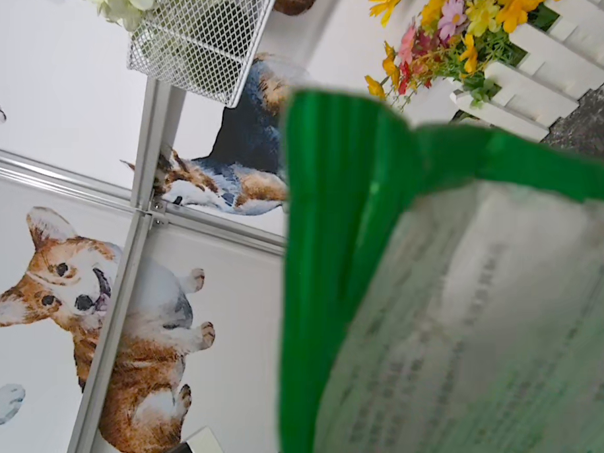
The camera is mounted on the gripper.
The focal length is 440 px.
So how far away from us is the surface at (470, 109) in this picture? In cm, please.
The camera is 49 centimeters from the surface at (470, 109).
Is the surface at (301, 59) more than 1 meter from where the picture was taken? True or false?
False.
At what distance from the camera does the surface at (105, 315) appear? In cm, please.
About 72 centimeters from the camera.
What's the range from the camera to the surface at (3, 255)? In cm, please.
Somewhere near 71 centimeters.
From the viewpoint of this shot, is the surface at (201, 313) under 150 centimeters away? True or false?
True.
